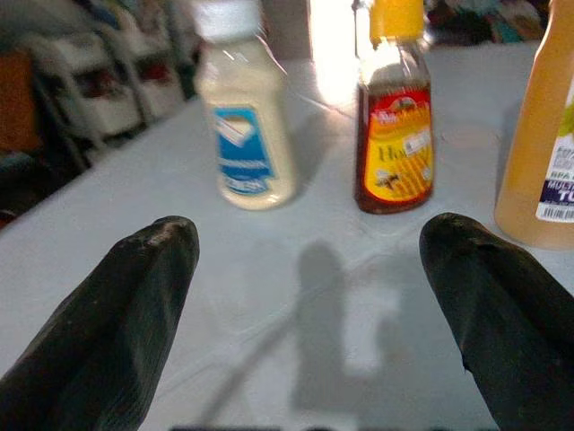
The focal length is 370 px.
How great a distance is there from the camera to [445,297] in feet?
0.29

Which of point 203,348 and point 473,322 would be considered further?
point 203,348

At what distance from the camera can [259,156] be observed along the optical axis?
0.26 m

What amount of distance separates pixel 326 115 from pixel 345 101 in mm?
52

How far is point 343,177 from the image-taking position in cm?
31.7

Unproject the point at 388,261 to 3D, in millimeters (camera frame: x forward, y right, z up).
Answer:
(223, 59, -29)

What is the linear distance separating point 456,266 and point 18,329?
9.44 inches

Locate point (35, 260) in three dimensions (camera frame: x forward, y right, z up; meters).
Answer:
(0.271, -0.190, -0.035)

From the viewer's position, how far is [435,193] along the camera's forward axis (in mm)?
276

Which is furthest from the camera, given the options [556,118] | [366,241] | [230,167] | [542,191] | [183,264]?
[230,167]

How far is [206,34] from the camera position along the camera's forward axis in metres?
0.22

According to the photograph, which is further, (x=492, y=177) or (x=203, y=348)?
(x=492, y=177)

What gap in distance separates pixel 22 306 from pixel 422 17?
0.970 feet

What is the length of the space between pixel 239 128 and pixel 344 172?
0.11 meters

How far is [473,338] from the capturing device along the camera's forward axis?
0.08m

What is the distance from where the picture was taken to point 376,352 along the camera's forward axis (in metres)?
0.17

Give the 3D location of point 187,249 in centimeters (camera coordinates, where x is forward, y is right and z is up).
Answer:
(9.5, -2.7, -0.9)

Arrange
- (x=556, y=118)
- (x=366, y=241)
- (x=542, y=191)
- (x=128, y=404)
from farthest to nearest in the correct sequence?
(x=366, y=241), (x=542, y=191), (x=556, y=118), (x=128, y=404)

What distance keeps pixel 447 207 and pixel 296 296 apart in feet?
0.42

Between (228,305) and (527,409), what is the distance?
0.17 m

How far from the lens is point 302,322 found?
19.3 centimetres

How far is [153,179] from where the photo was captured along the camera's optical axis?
14.51 inches

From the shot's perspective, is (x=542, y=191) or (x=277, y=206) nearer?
(x=542, y=191)
